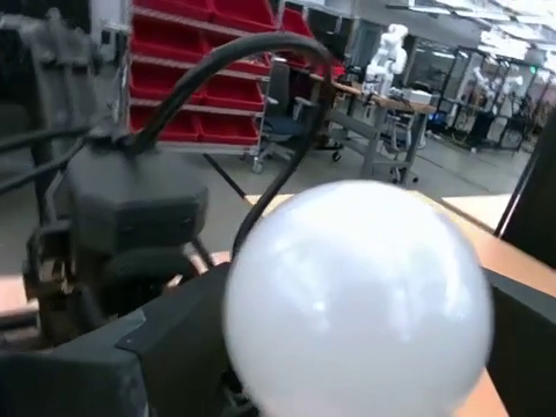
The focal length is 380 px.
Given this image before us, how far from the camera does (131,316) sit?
0.244 ft

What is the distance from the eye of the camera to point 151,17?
2.83 metres

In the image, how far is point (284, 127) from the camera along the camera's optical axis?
3.75 m

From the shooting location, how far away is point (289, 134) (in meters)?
3.78

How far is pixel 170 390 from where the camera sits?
6.7cm

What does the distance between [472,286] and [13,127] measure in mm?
3191

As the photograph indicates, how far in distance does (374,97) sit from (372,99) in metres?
0.03

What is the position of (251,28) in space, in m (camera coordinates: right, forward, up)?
(-0.208, 3.108, 1.484)

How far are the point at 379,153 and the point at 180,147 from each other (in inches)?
75.63

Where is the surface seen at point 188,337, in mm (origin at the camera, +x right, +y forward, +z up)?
(-17, 73, -25)

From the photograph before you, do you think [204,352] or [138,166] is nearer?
[204,352]

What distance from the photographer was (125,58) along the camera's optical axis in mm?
2905

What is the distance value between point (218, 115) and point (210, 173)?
511 millimetres

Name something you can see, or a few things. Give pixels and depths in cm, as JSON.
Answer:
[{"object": "lightbulb", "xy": [358, 300], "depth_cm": 7.6}]

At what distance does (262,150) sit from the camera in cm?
363.5

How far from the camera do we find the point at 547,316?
0.218 ft

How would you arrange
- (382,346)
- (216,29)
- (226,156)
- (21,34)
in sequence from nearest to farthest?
(382,346), (21,34), (216,29), (226,156)

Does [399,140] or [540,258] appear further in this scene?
[399,140]
